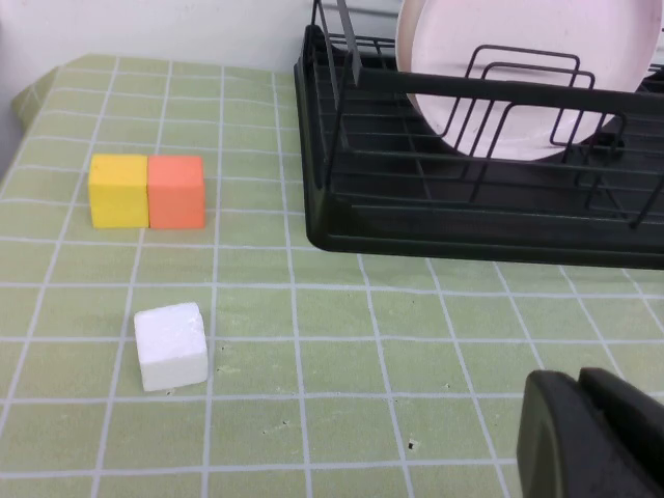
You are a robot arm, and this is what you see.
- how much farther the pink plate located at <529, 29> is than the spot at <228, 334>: 12.6 cm
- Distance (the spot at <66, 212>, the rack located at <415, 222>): 23.8 cm
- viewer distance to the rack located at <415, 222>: 42.3 cm
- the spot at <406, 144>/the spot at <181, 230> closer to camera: the spot at <181, 230>
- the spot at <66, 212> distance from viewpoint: 43.3 cm
